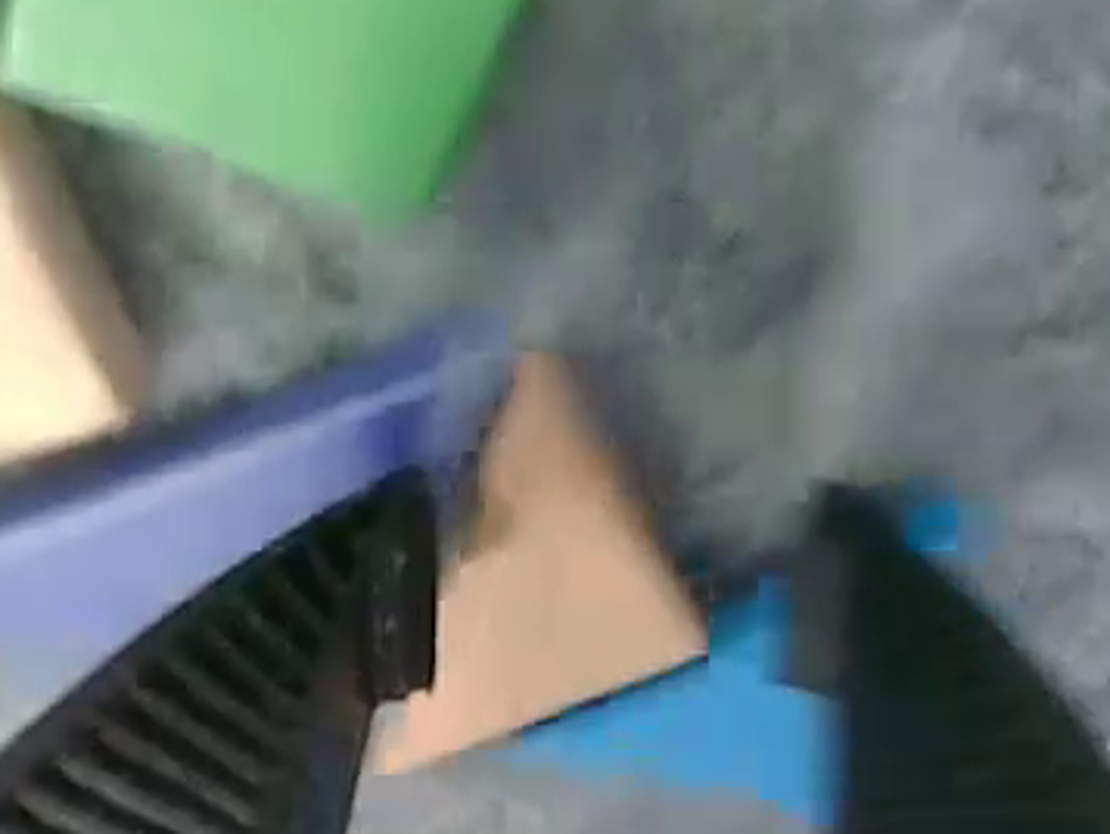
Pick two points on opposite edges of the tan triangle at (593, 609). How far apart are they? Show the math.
Real span ≈ 2.3 cm
Endpoints: (465, 562), (701, 649)
Apparent span = √((701 - 465)² + (649 - 562)²) = 252 px
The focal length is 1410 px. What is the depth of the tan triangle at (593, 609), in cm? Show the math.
Distance from the camera = focal length · real span / apparent span = 1410 · 2.3 / 252 = 12.9 cm
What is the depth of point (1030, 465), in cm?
12.8
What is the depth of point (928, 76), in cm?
11.4
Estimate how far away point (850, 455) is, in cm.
12.9
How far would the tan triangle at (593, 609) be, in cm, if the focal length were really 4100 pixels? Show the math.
Distance from the camera = focal length · real span / apparent span = 4100 · 2.3 / 252 = 37.4 cm
